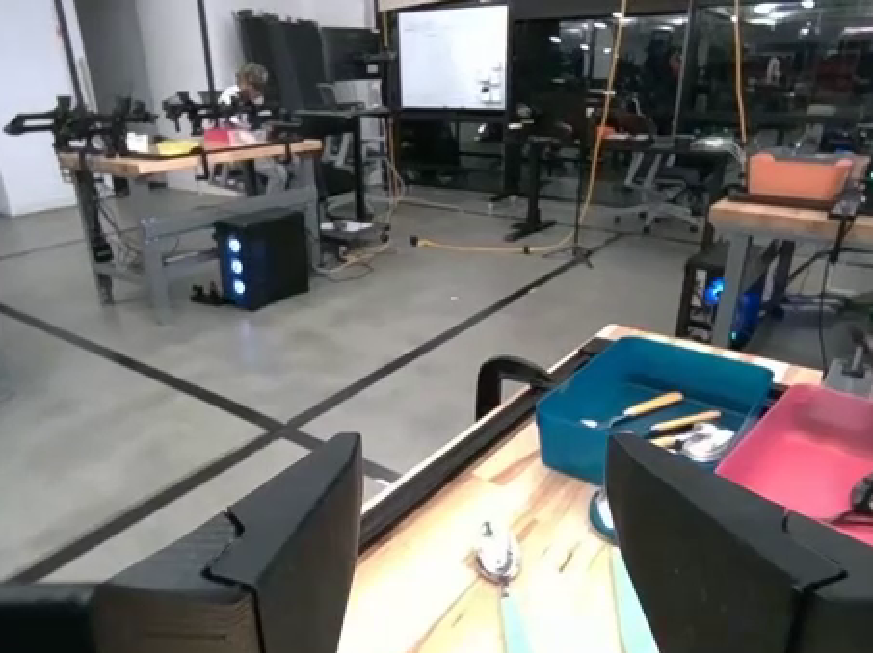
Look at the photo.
depth to the teal-handled spoon @ (500, 557): 51.5 cm
lateral correction for the teal-handled spoon @ (500, 557): right 4.9 cm
Gripper-view vertical move to the teal-handled spoon @ (500, 557): down
